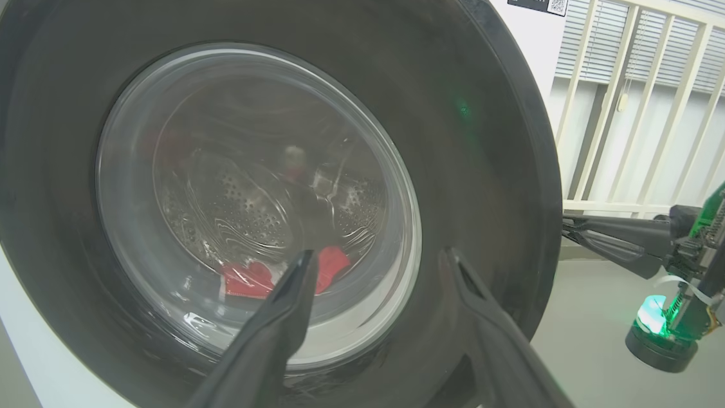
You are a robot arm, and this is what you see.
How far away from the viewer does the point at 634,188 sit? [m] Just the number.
1.489
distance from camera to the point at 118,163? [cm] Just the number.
31.1
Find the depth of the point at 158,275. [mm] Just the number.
353
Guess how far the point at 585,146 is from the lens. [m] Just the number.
1.485
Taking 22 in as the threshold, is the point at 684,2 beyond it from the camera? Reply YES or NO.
YES
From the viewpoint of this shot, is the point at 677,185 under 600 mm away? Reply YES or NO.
NO
